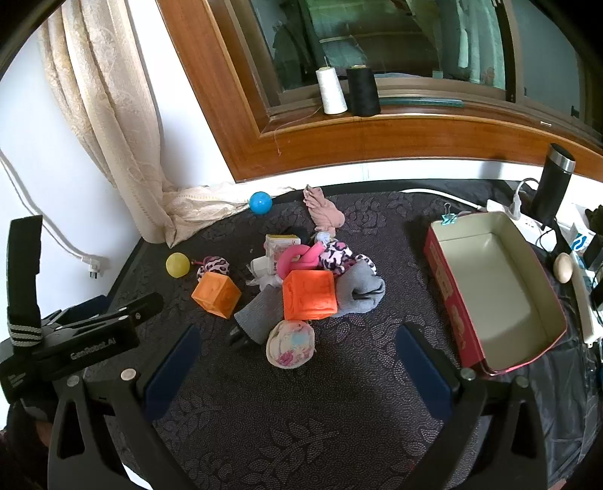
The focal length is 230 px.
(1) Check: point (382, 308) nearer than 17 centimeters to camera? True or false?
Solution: false
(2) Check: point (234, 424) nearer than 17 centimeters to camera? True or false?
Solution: false
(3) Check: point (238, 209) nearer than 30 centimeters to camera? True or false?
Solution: false
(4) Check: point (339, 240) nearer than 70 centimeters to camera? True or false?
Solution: true
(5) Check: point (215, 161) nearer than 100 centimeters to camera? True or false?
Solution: true
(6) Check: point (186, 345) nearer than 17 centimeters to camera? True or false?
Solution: true
